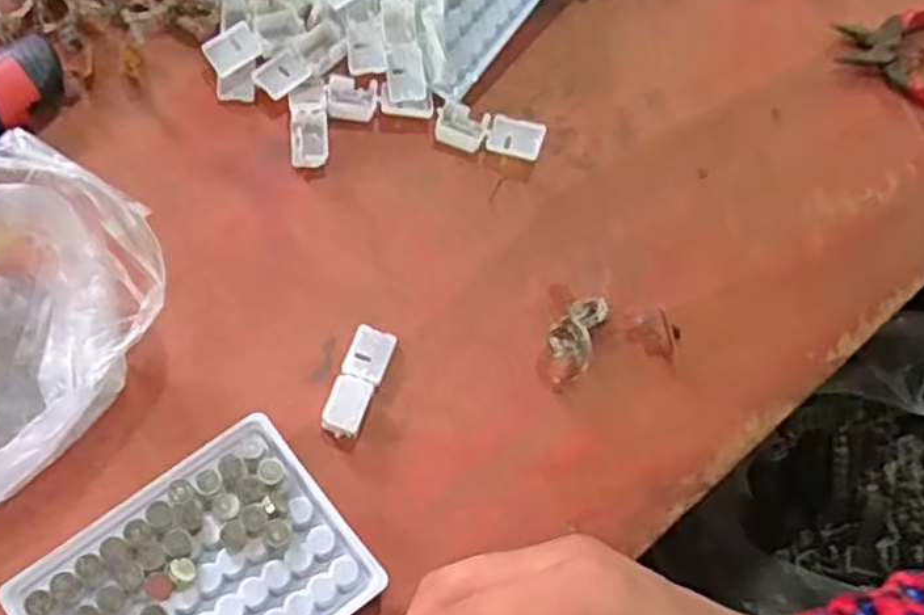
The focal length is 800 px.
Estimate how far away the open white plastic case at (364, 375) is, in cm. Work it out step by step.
Opposite edges: (379, 330), (333, 438)
Actual span ≈ 5.4 cm
Span in the image = √((379 − 333)² + (438 − 330)²) = 117 px
Depth = focal length × actual span / span in the image = 800 × 5.4 / 117 = 36.9 cm
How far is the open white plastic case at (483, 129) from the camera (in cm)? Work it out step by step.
Opposite edges: (434, 121), (542, 147)
Actual span ≈ 5.8 cm
Span in the image = √((542 − 434)² + (147 − 121)²) = 111 px
Depth = focal length × actual span / span in the image = 800 × 5.8 / 111 = 41.8 cm
